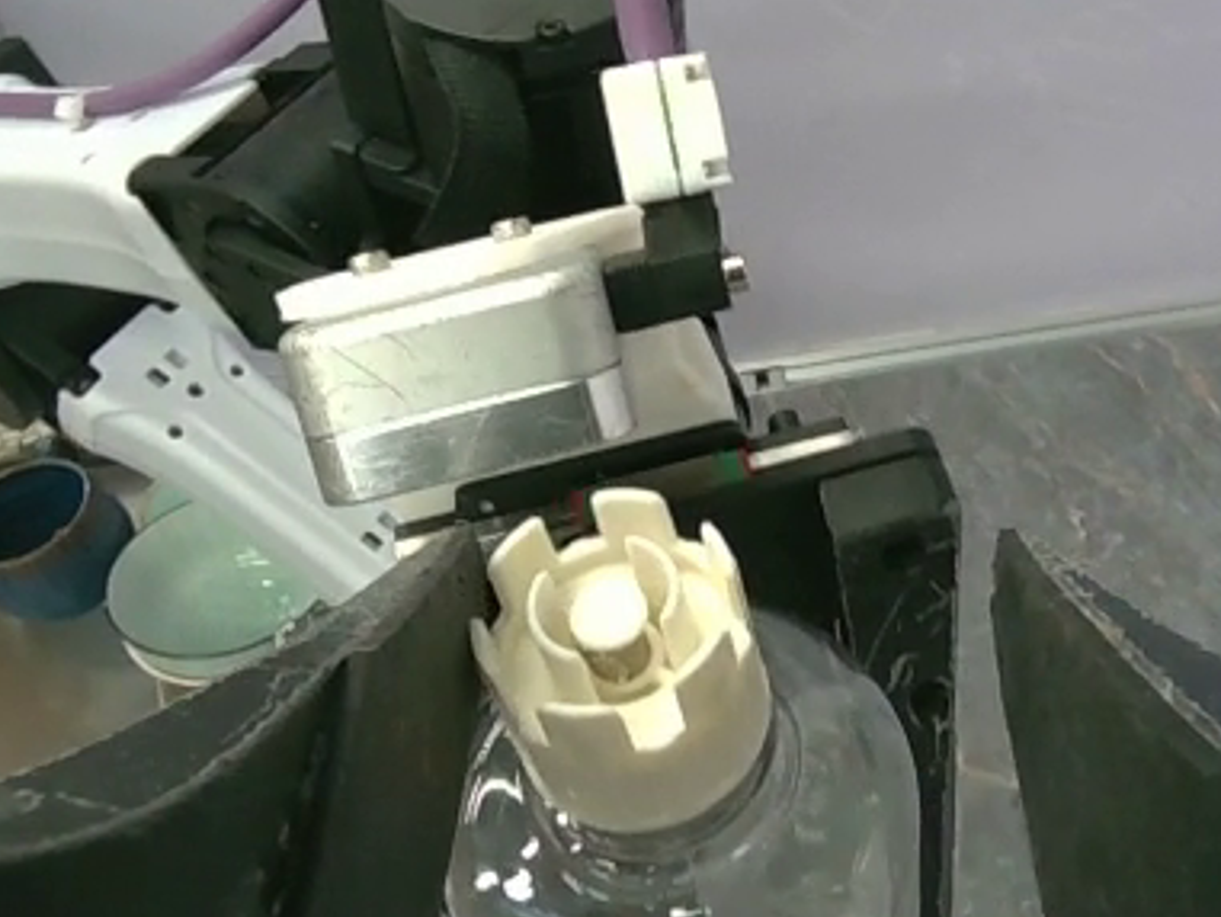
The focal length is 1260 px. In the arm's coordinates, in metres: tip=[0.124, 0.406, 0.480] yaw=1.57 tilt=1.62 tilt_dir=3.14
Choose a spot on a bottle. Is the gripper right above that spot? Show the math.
Bottle: pixel (687, 835)
Where the gripper would land: (741, 565)
Error right in the picture ~ -0.009 m
Error up in the picture ~ -0.024 m
Picture right, in the arm's axes = (cos(yaw), sin(yaw)) = (cos(1.57), sin(1.57)) = (0.001, 1.000)
Picture up, in the arm's axes = (-sin(yaw), cos(yaw)) = (-1.000, 0.001)
Move = error right * picture right + error up * picture up = -0.009 * (0.001, 1.000) + (-0.024) * (-1.000, 0.001) = (0.024, -0.009) m
Target = tip + move = (0.124, 0.406) + (0.024, -0.009) = (0.148, 0.397) m
Distance to move = sqrt(0.024**2 + (-0.009)**2) = 0.026 m
Lined up (within 0.02 m)? 0.026 >= 0.02, so no
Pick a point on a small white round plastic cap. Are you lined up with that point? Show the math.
Small white round plastic cap: pixel (616, 658)
Where the gripper would land: (741, 565)
Error right in the picture ~ -0.014 m
Error up in the picture ~ -0.013 m
Picture right, in the arm's axes = (cos(yaw), sin(yaw)) = (cos(1.57), sin(1.57)) = (0.001, 1.000)
Picture up, in the arm's axes = (-sin(yaw), cos(yaw)) = (-1.000, 0.001)
Move = error right * picture right + error up * picture up = -0.014 * (0.001, 1.000) + (-0.013) * (-1.000, 0.001) = (0.013, -0.014) m
Target = tip + move = (0.124, 0.406) + (0.013, -0.014) = (0.137, 0.392) m
Distance to move = sqrt(0.013**2 + (-0.014)**2) = 0.019 m
Lined up (within 0.02 m)? 0.019 < 0.02, so yes
